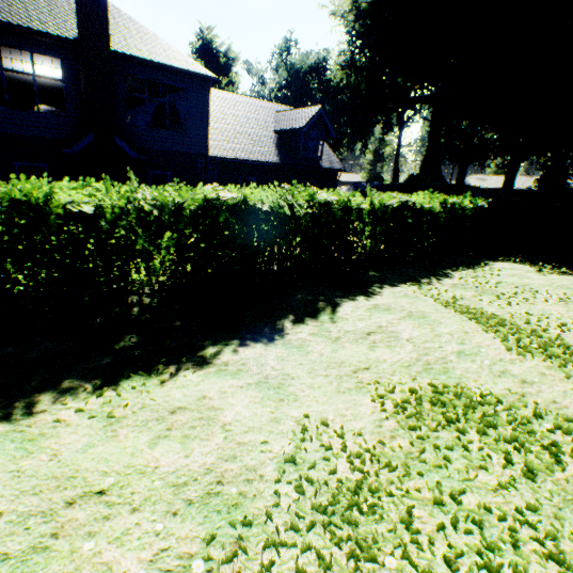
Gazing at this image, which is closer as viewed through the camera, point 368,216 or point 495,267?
point 368,216

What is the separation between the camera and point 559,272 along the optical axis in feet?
42.1

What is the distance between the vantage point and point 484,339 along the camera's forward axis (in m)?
6.55

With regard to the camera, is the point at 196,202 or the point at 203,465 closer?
the point at 203,465

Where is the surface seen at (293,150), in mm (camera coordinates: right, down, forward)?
(403, -8524, 21417)

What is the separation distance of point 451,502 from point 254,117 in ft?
74.2

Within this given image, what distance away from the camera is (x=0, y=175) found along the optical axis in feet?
38.6

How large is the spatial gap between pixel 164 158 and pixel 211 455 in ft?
49.6

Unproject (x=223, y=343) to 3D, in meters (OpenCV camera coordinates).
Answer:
(-1.12, 0.98, 5.93)

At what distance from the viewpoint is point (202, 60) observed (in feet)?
161

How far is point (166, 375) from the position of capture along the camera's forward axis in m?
5.00

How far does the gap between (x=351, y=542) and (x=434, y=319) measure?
5.38 meters

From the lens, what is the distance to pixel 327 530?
2.83 metres

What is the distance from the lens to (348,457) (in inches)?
144

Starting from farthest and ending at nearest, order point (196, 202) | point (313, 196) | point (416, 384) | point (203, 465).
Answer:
point (313, 196) > point (196, 202) > point (416, 384) > point (203, 465)

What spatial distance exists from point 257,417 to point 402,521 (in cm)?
180

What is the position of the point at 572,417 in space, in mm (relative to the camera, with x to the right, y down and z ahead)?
(3694, 1700, 4699)

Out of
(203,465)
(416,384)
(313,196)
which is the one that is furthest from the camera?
(313,196)

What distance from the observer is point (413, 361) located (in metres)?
5.92

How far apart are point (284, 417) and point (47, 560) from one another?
8.14 ft

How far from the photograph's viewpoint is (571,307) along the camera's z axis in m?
9.06

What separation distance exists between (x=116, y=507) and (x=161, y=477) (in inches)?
17.3

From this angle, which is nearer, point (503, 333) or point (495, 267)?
point (503, 333)
